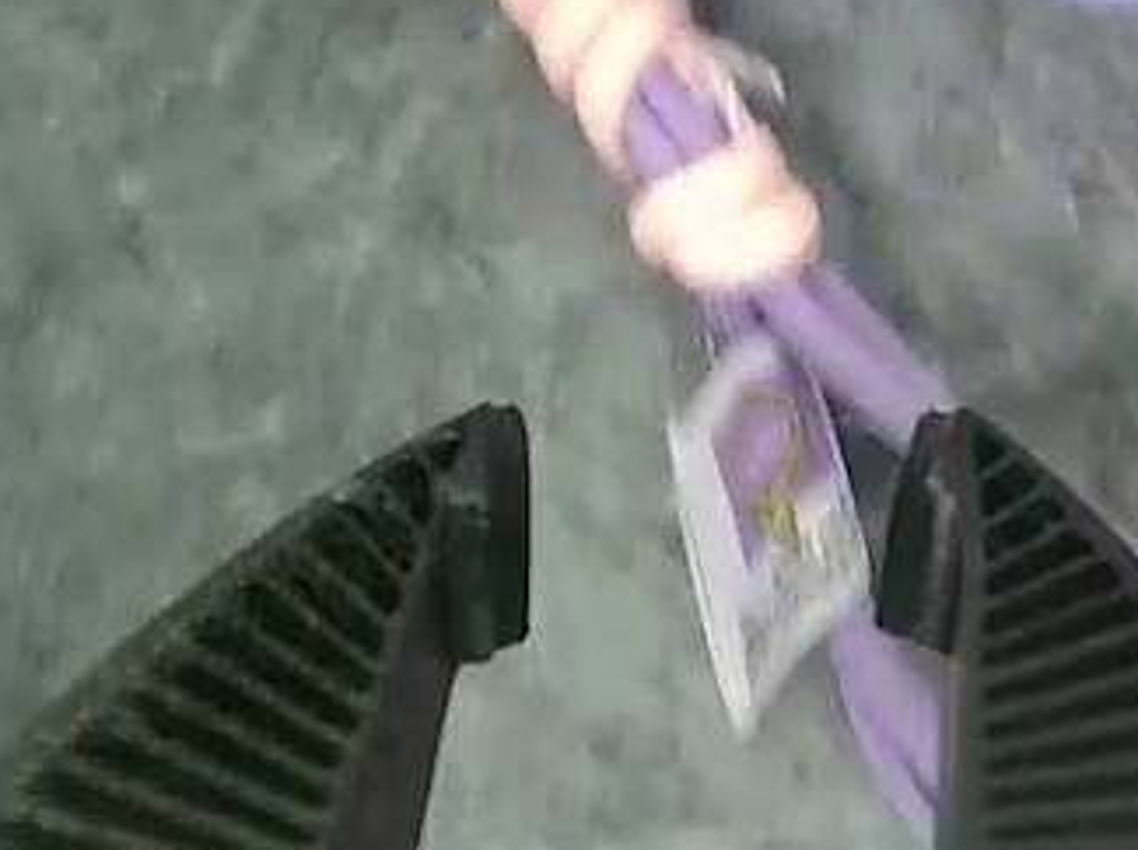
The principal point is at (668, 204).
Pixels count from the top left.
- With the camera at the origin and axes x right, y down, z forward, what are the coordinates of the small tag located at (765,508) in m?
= 0.010, 0.030, 0.154
